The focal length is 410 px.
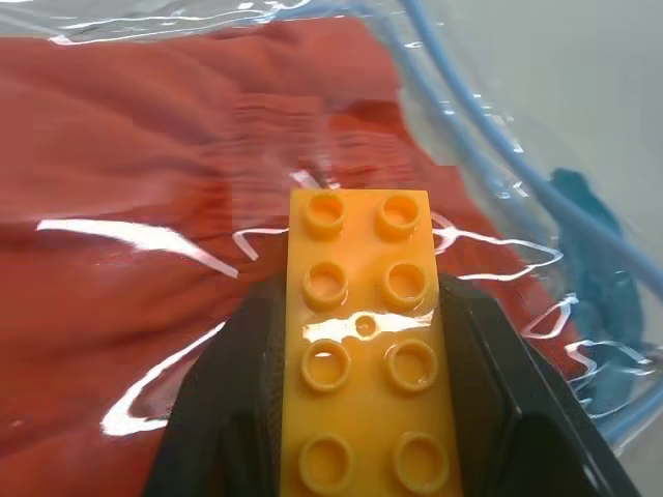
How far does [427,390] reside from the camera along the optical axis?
0.077 meters

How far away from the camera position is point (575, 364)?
0.329 ft

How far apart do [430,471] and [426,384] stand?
0.015m

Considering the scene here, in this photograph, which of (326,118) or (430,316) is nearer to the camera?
(430,316)

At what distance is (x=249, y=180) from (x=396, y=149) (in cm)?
4.6

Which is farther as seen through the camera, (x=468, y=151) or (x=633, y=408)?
(x=468, y=151)

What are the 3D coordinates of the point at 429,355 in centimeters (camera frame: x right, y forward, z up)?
(1.9, 7.8, -2.0)

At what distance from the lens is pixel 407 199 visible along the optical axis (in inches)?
3.75

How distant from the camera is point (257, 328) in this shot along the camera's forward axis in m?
0.068

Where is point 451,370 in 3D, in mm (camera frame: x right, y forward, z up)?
(23, 78, -23)

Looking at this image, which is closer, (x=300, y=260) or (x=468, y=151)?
(x=300, y=260)

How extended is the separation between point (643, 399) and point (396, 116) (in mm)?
103

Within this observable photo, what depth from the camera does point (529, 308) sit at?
0.106 metres

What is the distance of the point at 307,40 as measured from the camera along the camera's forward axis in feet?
0.437

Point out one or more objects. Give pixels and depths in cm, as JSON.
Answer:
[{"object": "small yellow-orange toy brick", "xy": [363, 352], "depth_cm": 8.0}]

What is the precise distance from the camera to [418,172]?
124mm

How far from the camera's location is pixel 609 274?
0.118 meters

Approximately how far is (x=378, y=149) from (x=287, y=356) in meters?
0.070
